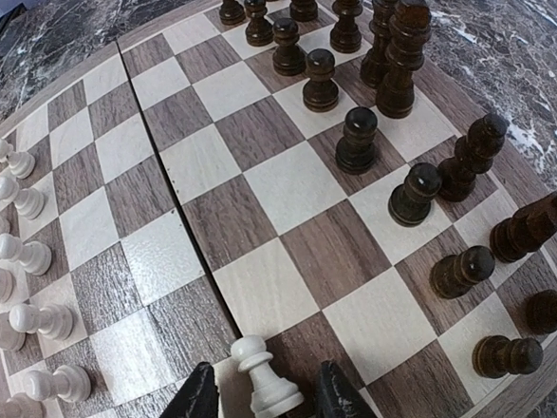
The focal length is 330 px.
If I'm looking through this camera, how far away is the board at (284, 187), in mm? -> 125mm
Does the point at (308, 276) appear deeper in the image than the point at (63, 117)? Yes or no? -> no
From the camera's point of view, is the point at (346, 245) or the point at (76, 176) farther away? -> the point at (76, 176)
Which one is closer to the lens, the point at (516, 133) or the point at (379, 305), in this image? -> the point at (379, 305)
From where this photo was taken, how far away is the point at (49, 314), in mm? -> 102mm
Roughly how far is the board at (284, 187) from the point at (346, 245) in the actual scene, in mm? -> 33mm
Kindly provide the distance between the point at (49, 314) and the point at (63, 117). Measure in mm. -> 118mm
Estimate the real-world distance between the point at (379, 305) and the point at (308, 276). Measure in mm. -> 26mm
